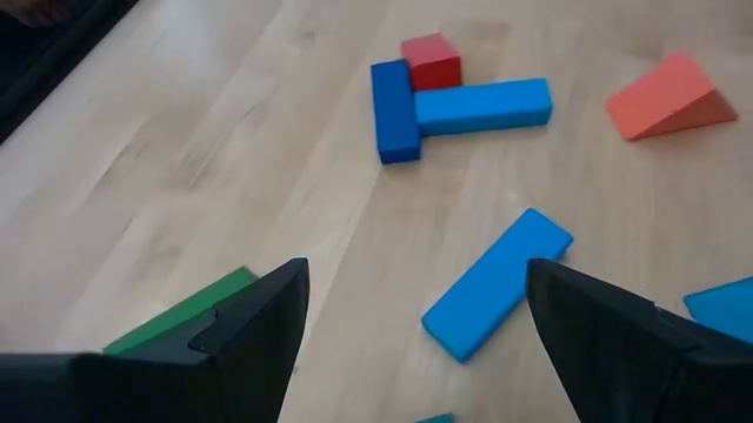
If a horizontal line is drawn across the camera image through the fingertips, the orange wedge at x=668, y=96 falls above it.
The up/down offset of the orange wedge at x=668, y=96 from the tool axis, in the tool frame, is 4.6 centimetres up.
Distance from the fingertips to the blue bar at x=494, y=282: 7.3 centimetres.
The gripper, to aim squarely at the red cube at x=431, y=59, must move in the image up.
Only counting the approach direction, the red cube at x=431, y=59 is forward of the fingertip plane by 15.0 centimetres.
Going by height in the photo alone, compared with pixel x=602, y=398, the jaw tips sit higher.
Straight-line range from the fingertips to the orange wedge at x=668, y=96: 18.1 centimetres.
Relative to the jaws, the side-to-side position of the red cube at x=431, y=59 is 2.0 centimetres right.
